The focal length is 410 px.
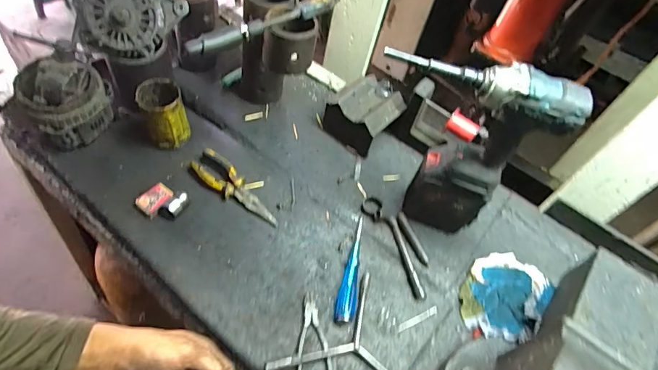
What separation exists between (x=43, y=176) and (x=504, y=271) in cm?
85.5

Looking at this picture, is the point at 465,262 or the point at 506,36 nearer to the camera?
the point at 465,262

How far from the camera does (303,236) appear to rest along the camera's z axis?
715mm

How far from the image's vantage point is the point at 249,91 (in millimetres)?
862

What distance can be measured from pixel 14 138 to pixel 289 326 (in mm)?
625

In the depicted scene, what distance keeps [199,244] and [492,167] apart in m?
0.485

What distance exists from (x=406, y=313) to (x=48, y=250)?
5.109 feet

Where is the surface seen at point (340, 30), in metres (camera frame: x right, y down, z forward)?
(0.030, -0.398, 1.052)

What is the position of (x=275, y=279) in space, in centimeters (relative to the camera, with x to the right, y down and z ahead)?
(-8.7, 15.3, 65.9)

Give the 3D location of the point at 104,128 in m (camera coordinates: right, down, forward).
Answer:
(-0.433, -0.110, 0.776)

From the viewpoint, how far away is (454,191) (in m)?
0.660

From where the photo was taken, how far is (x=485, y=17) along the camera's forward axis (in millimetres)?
1007

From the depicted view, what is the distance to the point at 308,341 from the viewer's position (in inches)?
23.52

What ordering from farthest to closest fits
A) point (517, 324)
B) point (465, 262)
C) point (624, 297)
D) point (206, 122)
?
point (206, 122), point (465, 262), point (517, 324), point (624, 297)

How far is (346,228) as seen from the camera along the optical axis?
0.735m

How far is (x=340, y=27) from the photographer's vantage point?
105.0 cm

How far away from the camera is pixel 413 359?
0.614 m

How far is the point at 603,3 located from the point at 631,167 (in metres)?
0.382

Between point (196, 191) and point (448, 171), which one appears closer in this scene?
point (448, 171)

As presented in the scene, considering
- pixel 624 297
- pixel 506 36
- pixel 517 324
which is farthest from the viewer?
pixel 506 36

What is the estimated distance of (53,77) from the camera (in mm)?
646

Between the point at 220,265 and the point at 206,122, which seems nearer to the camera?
the point at 220,265

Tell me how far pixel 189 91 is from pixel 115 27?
234mm
